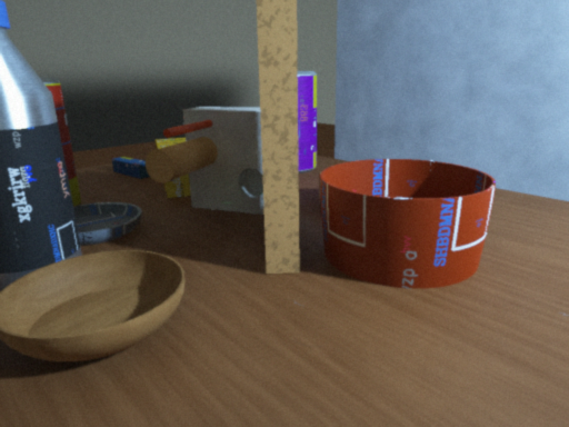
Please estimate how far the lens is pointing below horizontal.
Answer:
~19°
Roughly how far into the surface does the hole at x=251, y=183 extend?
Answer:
~1.7 centimetres
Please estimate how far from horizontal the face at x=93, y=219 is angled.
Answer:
~1°
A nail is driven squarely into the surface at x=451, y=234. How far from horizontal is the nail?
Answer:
~3°
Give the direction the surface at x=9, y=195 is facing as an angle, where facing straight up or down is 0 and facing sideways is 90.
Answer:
~90°
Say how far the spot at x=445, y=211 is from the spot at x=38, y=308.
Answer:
~22.5 centimetres
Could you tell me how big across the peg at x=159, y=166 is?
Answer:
~2.6 centimetres
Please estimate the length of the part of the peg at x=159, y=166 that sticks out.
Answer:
~6.7 centimetres
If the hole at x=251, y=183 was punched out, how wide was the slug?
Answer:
~2.7 centimetres
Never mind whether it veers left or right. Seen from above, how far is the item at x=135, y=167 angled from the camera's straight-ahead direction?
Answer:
~49°
